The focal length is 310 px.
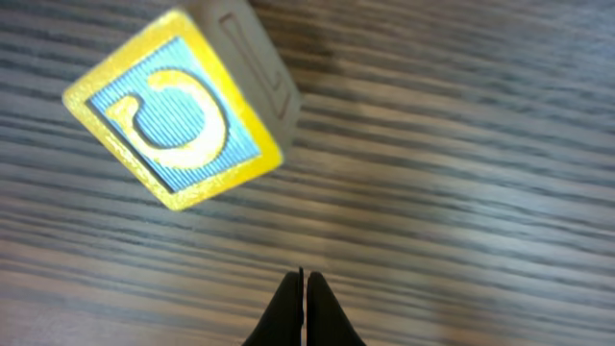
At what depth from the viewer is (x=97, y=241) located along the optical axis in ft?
0.40

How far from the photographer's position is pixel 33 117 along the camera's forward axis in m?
0.09

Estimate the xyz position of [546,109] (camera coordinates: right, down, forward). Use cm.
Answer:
(5.8, -1.5, 7.4)

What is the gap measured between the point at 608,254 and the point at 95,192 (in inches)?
6.67

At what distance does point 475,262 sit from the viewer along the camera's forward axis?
107mm

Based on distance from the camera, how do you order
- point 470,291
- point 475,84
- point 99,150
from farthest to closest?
point 470,291 > point 99,150 > point 475,84

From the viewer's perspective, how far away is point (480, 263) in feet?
0.35

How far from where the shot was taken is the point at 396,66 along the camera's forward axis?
0.07 m

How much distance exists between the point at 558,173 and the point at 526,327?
0.255 ft

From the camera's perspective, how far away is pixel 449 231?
0.10 metres

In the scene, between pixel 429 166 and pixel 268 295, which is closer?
pixel 429 166

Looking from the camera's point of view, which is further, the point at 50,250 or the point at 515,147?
the point at 50,250

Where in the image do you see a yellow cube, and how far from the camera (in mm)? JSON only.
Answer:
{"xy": [183, 120], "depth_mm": 53}

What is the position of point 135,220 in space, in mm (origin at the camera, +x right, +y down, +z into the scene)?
(-61, 17, 111)

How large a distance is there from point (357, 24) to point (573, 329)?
0.14 meters

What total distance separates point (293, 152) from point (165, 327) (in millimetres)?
124

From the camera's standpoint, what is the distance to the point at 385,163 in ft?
0.29

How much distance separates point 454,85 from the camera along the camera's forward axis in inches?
2.89
